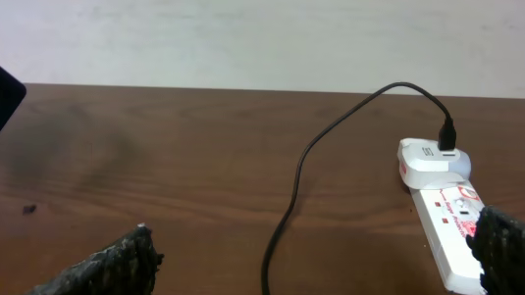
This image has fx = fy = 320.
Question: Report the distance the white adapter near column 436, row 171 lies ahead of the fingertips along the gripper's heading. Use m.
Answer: 0.205 m

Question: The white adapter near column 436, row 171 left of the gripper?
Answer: no

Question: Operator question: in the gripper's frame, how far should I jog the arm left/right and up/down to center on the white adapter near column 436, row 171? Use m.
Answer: 0.133 m right and 0.098 m down

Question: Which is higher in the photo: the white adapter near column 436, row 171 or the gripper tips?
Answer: the white adapter near column 436, row 171

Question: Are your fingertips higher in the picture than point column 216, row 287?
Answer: yes

